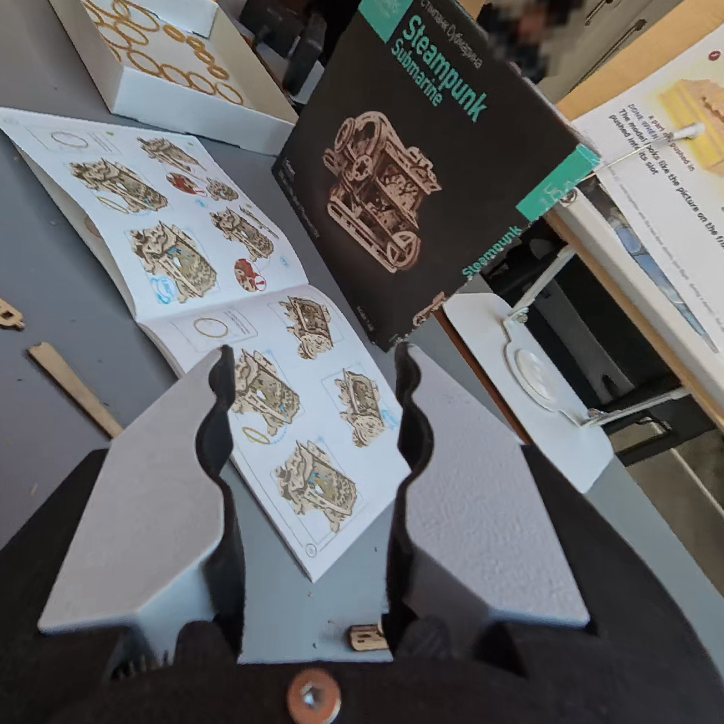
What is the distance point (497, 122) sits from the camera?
0.27 meters

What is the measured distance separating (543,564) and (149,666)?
6.1cm

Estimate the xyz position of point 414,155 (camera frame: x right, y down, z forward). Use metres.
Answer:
(0.031, -0.132, 0.301)

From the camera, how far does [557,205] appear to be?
1.216 feet

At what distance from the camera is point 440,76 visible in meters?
0.28

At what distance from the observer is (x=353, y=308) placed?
0.35m

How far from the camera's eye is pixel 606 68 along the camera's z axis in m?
0.38

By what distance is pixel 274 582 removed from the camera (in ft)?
0.60

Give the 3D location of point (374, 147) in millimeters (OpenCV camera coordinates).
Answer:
(6, -146, 319)

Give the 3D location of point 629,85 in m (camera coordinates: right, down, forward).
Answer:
(0.198, -0.207, 0.372)

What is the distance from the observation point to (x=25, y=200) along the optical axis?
21.5cm

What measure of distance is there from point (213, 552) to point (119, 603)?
0.01 metres

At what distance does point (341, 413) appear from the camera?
0.884 ft

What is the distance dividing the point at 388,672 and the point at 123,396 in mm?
177

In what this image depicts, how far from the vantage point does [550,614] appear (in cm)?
6.3

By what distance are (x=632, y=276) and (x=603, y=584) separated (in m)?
0.33
